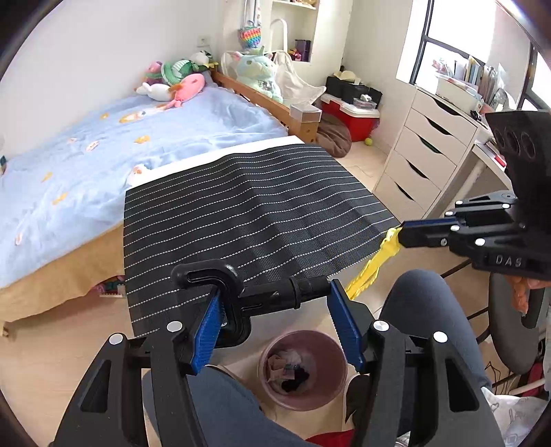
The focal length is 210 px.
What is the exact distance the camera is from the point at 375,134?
151.6cm

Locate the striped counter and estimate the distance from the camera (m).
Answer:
(262, 213), 0.312 m

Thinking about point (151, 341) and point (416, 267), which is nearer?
point (151, 341)

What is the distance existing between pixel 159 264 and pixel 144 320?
7.9 cm

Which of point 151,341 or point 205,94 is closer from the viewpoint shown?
point 151,341

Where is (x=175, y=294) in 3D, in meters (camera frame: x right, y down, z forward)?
(-0.123, 0.073, 0.225)

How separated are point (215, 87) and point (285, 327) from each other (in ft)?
4.01

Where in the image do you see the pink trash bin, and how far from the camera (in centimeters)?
(303, 368), 55.9 centimeters

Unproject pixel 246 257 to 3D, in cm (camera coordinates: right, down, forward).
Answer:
(-4.1, 3.0, 26.7)

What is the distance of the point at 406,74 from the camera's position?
3.577 feet

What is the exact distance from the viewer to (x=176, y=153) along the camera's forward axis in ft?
1.60

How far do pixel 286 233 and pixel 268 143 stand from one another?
264 mm

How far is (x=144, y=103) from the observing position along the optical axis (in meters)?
0.89

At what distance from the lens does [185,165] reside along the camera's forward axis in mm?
386

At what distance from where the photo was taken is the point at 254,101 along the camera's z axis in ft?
2.27

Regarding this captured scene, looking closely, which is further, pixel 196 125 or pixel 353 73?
pixel 353 73

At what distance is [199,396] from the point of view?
155mm

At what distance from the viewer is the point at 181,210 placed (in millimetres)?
308

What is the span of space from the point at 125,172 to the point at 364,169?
1348mm
